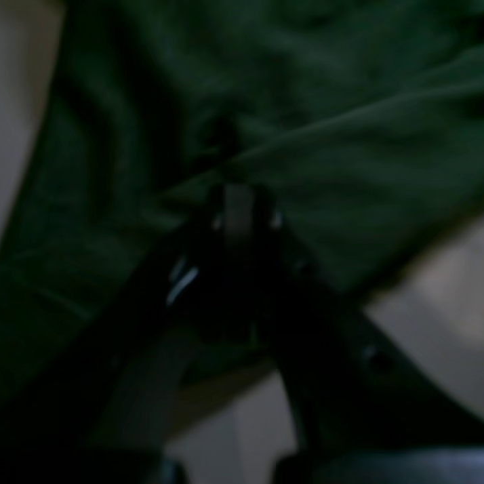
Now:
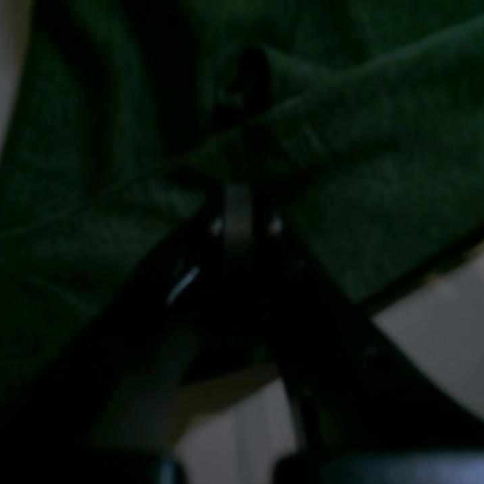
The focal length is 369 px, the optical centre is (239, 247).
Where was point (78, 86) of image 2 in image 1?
[93, 135]
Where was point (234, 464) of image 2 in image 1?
[224, 462]
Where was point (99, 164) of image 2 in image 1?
[110, 197]
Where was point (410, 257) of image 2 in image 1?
[362, 272]
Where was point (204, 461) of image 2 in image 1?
[197, 461]
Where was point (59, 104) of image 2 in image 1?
[78, 149]
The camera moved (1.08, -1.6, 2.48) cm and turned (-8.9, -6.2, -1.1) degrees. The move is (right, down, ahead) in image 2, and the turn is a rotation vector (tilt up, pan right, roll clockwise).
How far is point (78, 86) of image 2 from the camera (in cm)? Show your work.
Same point in image 1: (93, 135)
Lens distortion: small
Corrected for the turn = (93, 135) rotated by (8.9, 6.2, 1.1) degrees = (133, 72)
Shift in x = 133 − 78 = 55 px
Pixels from centre = 133 − 239 = -106 px
Depth = (focal length × move right − pixels from centre × move ahead) / shift = (369 × 1.08 − (-106) × 2.48) / 55 = (398.52 − (-262.88)) / 55 = 661.4 / 55 = 12.0 cm
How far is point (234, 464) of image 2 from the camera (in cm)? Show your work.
Same point in image 1: (224, 462)
Lens distortion: small
Corrected for the turn = (224, 462) rotated by (8.9, 6.2, 1.1) degrees = (260, 391)
Shift in y = 391 − 464 = -73 px
Pixels from centre = 391 − 247 = 144 px
Depth = (focal length × move down − pixels from centre × move ahead) / shift = (369 × (-1.6) − 144 × 2.48) / (-73) = (-590.4 − 357.12) / (-73) = -947.52 / (-73) = 13.0 cm
